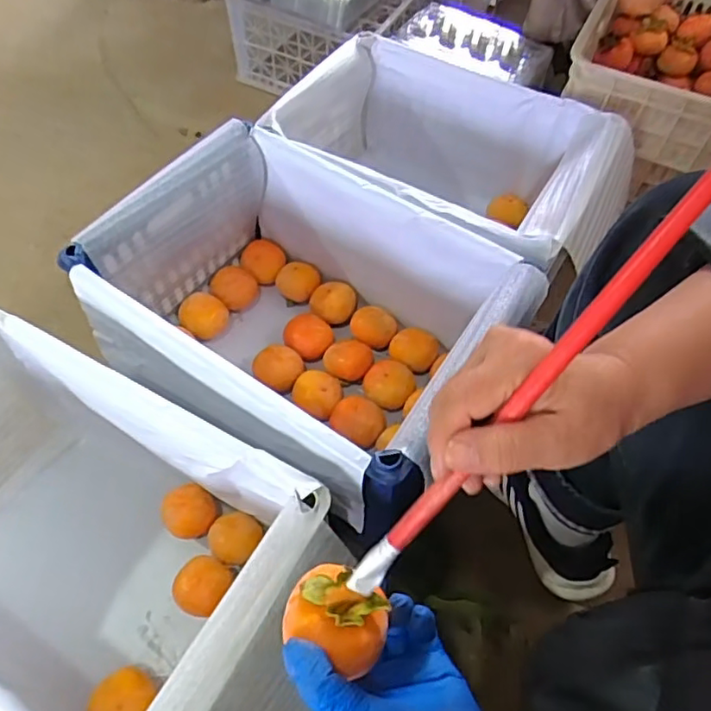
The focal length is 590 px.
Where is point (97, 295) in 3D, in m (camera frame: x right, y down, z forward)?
(-0.270, -0.063, 0.612)

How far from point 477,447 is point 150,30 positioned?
4.423 feet

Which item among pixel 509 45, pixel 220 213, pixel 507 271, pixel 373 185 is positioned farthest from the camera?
pixel 509 45

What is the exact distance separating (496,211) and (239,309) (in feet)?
1.41

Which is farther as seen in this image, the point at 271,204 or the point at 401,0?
the point at 401,0

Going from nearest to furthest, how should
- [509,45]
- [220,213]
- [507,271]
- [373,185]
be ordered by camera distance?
[507,271]
[373,185]
[220,213]
[509,45]

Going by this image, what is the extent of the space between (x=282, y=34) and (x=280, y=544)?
983 millimetres

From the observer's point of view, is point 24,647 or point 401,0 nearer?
point 24,647

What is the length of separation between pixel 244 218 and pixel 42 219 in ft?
1.43

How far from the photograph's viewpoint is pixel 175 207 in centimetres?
70.3

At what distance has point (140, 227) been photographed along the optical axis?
2.221ft

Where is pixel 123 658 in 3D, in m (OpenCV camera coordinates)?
(-0.243, 0.319, 0.616)

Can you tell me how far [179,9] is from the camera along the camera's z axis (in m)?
1.31

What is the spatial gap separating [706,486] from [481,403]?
0.696ft

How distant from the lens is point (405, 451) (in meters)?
0.51

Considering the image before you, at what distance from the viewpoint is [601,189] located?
0.71 meters

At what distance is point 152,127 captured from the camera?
1127mm

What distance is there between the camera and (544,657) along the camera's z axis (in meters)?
0.36

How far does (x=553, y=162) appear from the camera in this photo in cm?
87.9

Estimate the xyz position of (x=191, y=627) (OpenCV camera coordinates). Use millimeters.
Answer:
(-177, 293, 631)

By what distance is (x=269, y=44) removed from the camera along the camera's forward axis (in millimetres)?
1133

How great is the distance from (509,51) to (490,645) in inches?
38.54

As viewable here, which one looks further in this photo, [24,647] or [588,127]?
[588,127]
